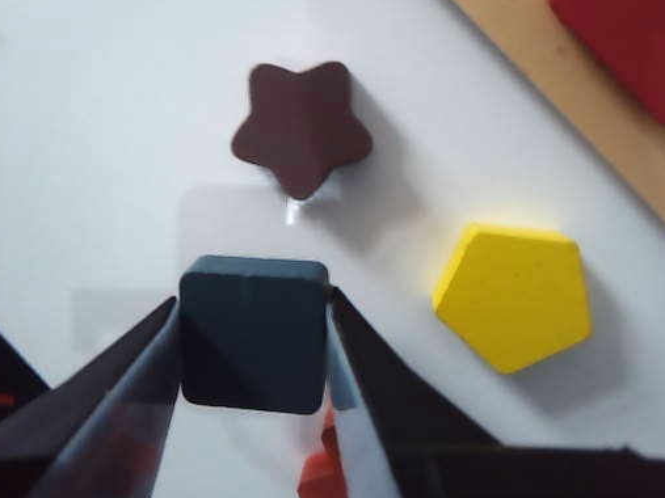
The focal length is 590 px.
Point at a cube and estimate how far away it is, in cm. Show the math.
Location: (255, 332)
Edge pixels: (251, 410), (254, 259)
Span in the image = √((254 − 251)² + (410 − 259)²) = 151 px
True span ≈ 2.9 cm
Distance from the camera = focal length × true span ÷ span in the image = 590 × 2.9 ÷ 151 = 11.3 cm
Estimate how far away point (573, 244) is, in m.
0.137
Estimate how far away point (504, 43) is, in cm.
13.1
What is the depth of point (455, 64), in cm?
14.0
